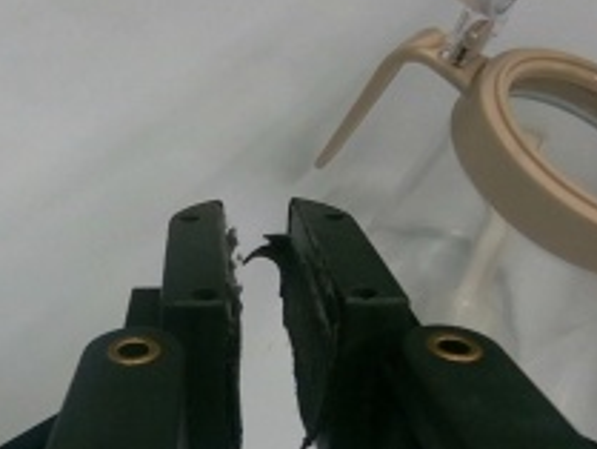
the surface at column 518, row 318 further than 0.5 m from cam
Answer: no
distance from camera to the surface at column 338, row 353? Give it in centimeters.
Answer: around 7.9 cm
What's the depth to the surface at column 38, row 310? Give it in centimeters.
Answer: around 19.4 cm
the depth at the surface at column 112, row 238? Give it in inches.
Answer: around 8.8 in
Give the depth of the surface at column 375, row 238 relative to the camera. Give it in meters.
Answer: around 0.274 m
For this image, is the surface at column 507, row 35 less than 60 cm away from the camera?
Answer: yes
